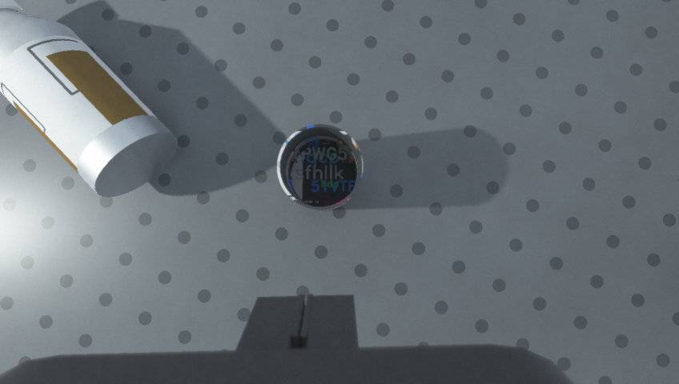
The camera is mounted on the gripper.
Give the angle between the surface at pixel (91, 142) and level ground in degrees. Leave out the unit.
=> 4
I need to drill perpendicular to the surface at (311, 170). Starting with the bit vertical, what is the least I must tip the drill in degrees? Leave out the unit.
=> 0
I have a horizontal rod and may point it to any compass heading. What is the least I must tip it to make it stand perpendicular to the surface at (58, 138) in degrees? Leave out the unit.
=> 56
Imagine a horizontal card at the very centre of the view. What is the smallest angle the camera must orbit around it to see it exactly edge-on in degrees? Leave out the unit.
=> 86
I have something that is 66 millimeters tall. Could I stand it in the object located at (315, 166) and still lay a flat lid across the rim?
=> nope
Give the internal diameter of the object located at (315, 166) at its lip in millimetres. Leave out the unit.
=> 45
